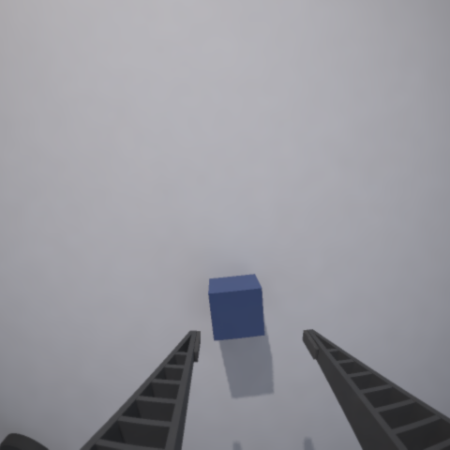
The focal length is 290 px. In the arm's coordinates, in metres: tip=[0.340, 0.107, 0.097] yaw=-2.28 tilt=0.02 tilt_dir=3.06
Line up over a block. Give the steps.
Block: at (236, 307)
Spot straight below the gripper: (246, 313)
Error right in the image ~ -0.006 m
Error up in the image ~ 0.004 m
Image right, in the arm's axes = (cos(yaw), sin(yaw)) = (cos(-2.28), sin(-2.28)) = (-0.651, -0.759)
Image up, in the arm's axes = (-sin(yaw), cos(yaw)) = (0.759, -0.651)
Move = error right * image right + error up * image up = -0.006 * (-0.651, -0.759) + 0.004 * (0.759, -0.651) = (0.007, 0.002) m
Goal = tip + move = (0.340, 0.107) + (0.007, 0.002) = (0.347, 0.109) m
Length of the move = sqrt(0.007**2 + 0.002**2) = 0.007 m
Lined up before moving (within 0.02 m)? 0.007 < 0.02, so yes
